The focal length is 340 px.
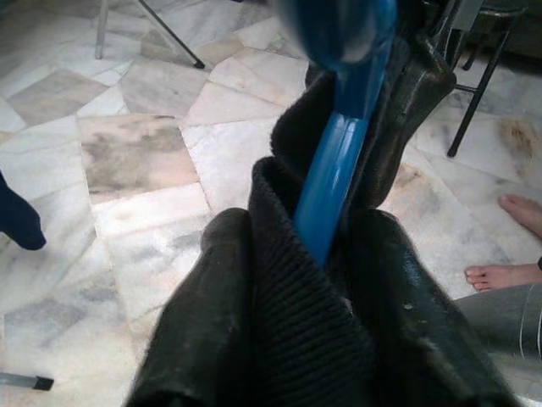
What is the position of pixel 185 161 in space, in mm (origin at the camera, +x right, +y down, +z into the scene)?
(-251, -133, 1010)

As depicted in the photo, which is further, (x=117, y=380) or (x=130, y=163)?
(x=130, y=163)

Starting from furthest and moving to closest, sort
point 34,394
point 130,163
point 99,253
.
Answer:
point 130,163 → point 99,253 → point 34,394

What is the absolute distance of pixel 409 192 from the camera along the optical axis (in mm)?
957

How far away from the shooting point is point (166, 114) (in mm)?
1110

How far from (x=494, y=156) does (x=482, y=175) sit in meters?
0.09

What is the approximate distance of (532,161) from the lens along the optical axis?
3.312ft

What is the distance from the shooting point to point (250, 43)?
1.29 m

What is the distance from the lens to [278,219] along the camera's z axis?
7.4 centimetres

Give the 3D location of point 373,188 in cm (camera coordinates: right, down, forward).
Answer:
(2.8, -0.5, 9.2)

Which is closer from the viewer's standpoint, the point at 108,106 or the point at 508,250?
the point at 508,250

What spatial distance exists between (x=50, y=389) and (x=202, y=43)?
1189 mm

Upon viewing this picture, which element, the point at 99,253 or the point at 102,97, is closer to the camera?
the point at 99,253

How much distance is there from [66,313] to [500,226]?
1121 mm

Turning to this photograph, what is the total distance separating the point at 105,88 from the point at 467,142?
3.997 ft

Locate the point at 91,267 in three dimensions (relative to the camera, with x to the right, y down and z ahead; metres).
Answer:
(-0.445, 0.153, 0.844)

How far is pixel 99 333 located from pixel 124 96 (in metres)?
0.78

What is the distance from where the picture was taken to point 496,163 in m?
1.01

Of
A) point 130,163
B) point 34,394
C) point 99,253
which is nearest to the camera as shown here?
point 34,394

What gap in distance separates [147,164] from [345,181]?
1.01m

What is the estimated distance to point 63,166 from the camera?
101.3cm

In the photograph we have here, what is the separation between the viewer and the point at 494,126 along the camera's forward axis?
1075 millimetres

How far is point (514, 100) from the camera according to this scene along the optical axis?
1131mm
